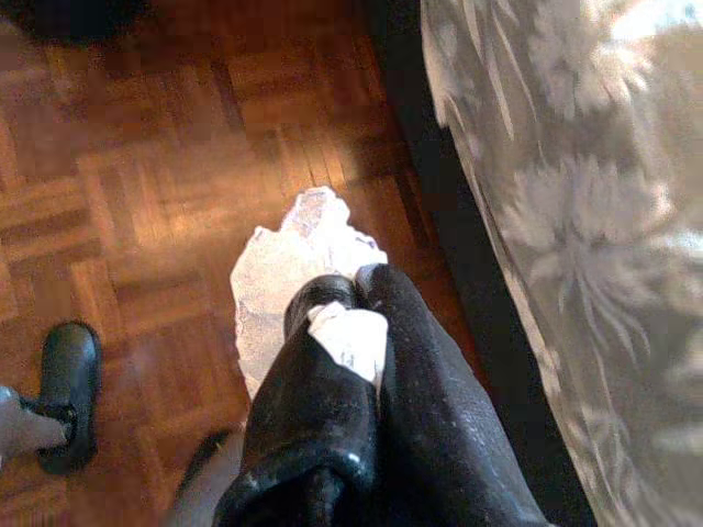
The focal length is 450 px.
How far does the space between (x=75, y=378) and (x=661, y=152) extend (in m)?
0.708

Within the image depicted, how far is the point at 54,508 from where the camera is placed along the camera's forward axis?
630 millimetres

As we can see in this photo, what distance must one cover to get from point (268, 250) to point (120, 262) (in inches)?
24.32

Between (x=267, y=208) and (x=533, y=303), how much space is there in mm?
410

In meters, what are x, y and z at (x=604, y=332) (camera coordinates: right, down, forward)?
(0.239, 0.066, 0.403)

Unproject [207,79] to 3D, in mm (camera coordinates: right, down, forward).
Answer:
(-218, -284, 696)

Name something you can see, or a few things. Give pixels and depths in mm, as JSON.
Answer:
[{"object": "crumpled white paper", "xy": [288, 276], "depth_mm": 118}, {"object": "grey flowered sheet", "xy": [593, 220], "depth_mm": 380}]

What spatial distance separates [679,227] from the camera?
333 millimetres

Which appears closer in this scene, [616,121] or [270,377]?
[270,377]

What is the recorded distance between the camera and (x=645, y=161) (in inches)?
13.22

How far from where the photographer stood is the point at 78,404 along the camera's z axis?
1.976ft

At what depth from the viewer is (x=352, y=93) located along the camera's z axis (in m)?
0.728

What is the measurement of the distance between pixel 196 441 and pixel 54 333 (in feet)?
0.828

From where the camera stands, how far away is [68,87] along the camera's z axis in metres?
0.666

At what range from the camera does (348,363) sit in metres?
0.061

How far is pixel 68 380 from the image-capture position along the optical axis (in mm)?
600

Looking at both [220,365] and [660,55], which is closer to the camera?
[660,55]

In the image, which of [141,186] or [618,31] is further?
[141,186]
